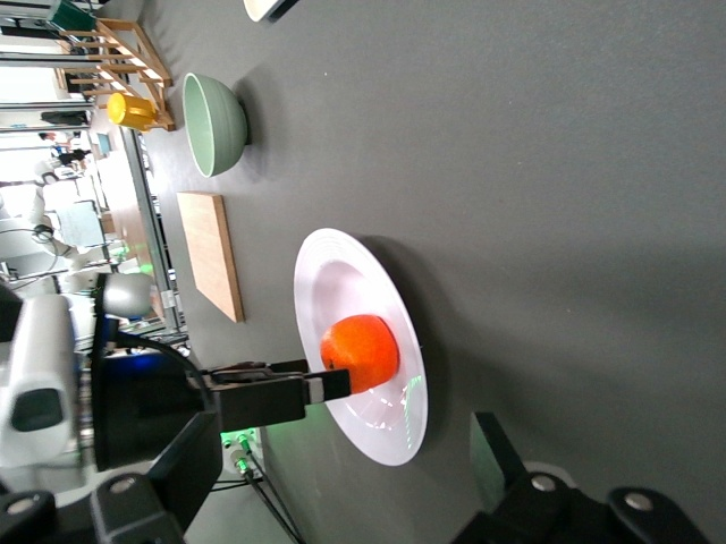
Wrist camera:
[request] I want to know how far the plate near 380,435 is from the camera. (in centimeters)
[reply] 39.7 centimeters
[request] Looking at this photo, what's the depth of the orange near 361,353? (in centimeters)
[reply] 35.6 centimeters
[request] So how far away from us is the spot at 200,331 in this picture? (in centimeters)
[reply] 123.9 centimeters
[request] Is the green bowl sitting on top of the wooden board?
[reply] No, the green bowl is on the table beside the wooden board.
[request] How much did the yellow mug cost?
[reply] I can't tell the mug's price from the photo.
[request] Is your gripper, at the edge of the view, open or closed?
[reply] My gripper is open, with its two black fingers spread apart.
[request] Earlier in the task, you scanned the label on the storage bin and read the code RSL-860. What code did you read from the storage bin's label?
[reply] The code on the storage bin's label was RSL-860.
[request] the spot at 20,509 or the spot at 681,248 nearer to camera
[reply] the spot at 20,509
